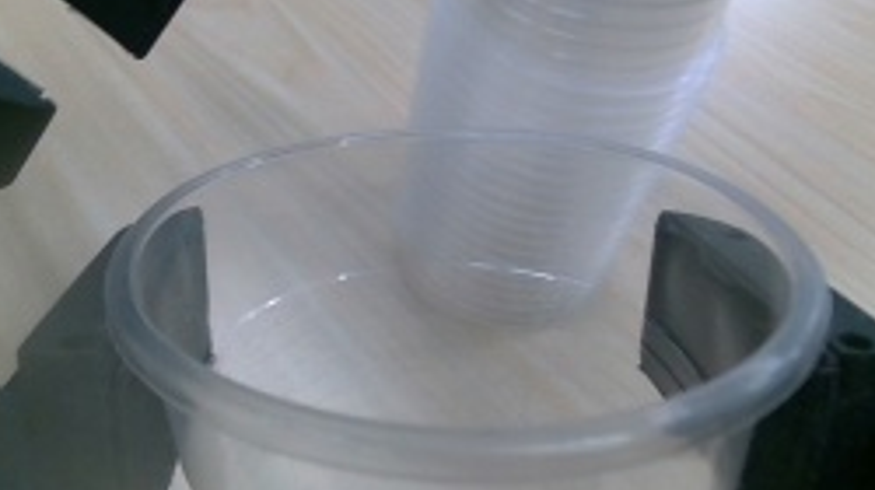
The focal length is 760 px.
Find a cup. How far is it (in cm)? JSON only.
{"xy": [460, 484], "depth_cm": 6.1}
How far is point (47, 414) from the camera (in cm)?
7.3
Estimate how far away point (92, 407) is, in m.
0.07
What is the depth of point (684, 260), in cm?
10.6
